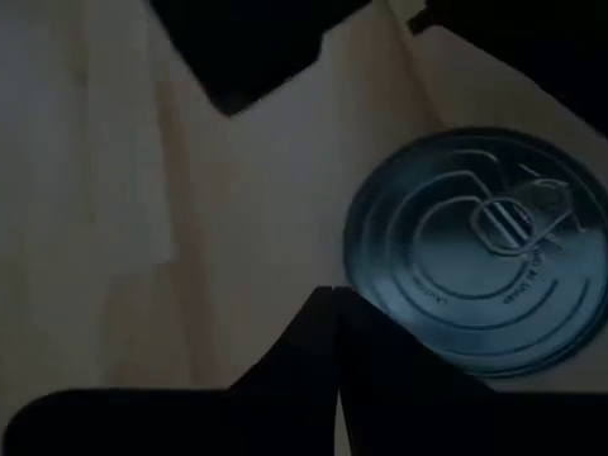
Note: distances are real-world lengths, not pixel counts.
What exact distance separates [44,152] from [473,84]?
0.812 ft

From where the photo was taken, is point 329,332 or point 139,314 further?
point 139,314

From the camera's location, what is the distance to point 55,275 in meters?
0.219

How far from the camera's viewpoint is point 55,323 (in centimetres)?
21.0

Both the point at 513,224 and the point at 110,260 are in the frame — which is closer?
the point at 513,224

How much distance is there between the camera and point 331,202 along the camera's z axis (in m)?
0.191

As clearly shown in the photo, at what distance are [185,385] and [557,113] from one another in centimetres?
20.0

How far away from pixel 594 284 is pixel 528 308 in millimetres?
27

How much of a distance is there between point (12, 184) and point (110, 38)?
0.113 metres

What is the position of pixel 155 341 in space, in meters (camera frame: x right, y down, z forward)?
(-0.070, 0.054, 0.192)

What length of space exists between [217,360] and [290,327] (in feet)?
0.383

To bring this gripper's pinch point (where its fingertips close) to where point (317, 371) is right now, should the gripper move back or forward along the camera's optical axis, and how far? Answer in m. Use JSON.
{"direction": "back", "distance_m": 0.048}

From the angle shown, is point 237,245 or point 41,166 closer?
point 237,245

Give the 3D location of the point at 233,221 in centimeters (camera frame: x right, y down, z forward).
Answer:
(-3.5, -0.3, 20.1)

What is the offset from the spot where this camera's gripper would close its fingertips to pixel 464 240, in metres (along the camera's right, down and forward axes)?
(0.049, -0.014, 0.039)

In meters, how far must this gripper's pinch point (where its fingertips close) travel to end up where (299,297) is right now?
0.073

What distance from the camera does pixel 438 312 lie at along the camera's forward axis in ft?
0.482

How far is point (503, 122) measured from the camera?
181mm

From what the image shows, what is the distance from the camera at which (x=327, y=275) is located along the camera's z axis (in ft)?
0.592

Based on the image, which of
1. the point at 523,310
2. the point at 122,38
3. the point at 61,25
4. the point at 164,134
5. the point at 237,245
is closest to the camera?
the point at 523,310

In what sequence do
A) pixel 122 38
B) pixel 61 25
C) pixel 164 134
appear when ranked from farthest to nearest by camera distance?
1. pixel 61 25
2. pixel 122 38
3. pixel 164 134

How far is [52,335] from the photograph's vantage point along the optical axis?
208mm

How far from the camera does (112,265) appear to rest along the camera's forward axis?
21.2 centimetres

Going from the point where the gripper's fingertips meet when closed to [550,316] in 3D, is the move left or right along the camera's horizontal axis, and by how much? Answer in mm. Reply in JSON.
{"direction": "right", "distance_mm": 75}

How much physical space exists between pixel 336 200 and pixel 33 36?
0.266 meters

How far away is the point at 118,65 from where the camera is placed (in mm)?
258

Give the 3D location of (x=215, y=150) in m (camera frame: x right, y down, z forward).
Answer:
(-0.047, -0.041, 0.217)
